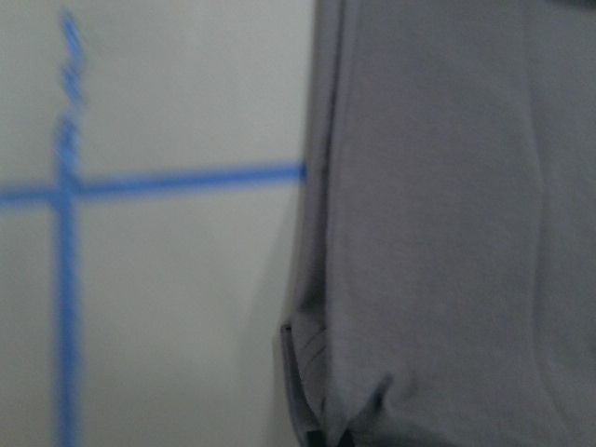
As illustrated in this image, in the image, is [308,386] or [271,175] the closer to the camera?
[308,386]

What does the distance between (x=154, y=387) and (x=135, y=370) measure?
1.2 centimetres

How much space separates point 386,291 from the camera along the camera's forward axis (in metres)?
0.220

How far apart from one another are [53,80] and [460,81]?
22.8 centimetres

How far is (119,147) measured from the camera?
223 millimetres

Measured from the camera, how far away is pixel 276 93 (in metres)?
0.241

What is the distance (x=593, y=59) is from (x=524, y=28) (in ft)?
0.159

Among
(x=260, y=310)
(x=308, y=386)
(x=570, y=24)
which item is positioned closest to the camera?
(x=308, y=386)

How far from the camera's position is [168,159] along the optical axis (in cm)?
22.5

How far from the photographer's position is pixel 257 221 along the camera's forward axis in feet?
0.737

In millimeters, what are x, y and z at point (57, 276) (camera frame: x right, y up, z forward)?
(-116, -24, 208)

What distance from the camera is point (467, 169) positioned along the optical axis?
24.7 centimetres

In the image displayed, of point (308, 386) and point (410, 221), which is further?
point (410, 221)

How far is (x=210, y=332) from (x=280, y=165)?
0.093 metres

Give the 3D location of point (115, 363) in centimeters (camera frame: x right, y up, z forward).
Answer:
(-8.7, -6.6, 20.6)

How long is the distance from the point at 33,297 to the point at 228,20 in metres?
0.180

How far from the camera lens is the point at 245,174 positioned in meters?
0.229

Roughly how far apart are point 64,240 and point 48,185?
0.095ft

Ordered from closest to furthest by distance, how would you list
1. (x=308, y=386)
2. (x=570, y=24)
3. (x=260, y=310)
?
(x=308, y=386) < (x=260, y=310) < (x=570, y=24)

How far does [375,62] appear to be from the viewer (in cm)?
25.3

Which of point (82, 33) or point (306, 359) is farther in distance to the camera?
point (82, 33)

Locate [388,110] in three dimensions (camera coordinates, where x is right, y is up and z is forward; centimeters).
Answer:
(5.2, 6.6, 24.8)

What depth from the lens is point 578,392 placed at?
0.740 ft
